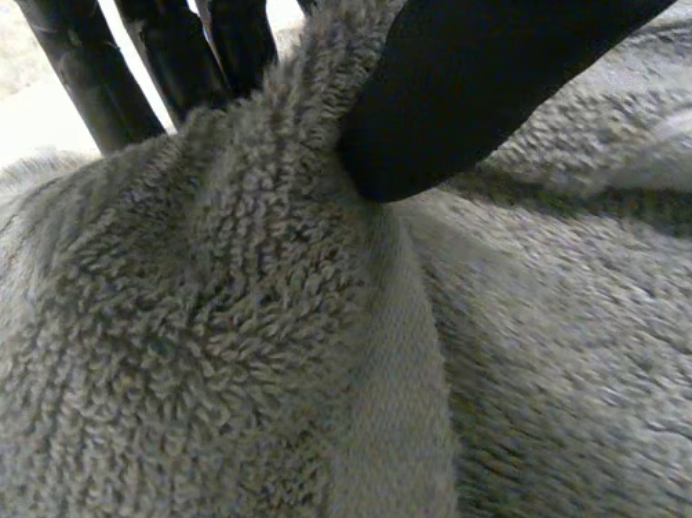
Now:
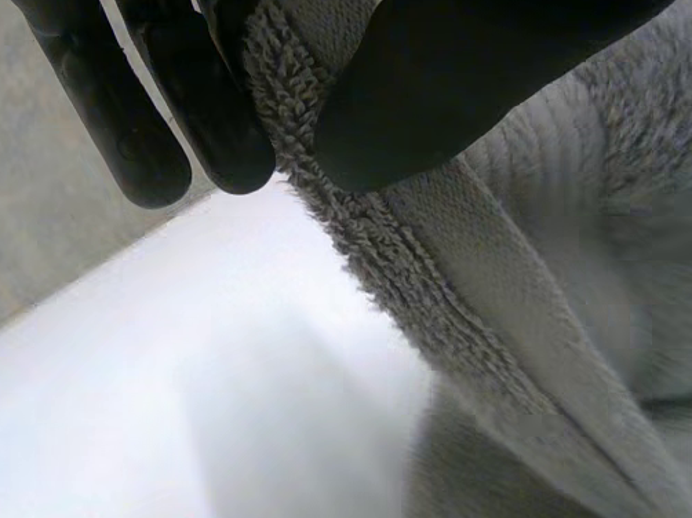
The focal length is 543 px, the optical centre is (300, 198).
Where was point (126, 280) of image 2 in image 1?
out of view
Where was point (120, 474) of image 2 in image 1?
out of view
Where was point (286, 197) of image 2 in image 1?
hidden
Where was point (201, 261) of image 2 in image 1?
[3, 150]
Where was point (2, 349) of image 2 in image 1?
out of view
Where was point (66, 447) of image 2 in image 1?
out of view
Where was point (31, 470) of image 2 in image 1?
out of view
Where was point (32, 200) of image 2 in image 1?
out of view
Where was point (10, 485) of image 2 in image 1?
out of view
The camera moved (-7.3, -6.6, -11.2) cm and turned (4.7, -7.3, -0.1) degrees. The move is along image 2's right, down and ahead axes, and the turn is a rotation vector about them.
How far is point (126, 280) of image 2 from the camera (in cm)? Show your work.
Same point in image 1: out of view, so can't triangulate
Depth ≈ 58.6 cm
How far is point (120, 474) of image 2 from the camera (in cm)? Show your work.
Same point in image 1: out of view, so can't triangulate
Depth ≈ 35.6 cm
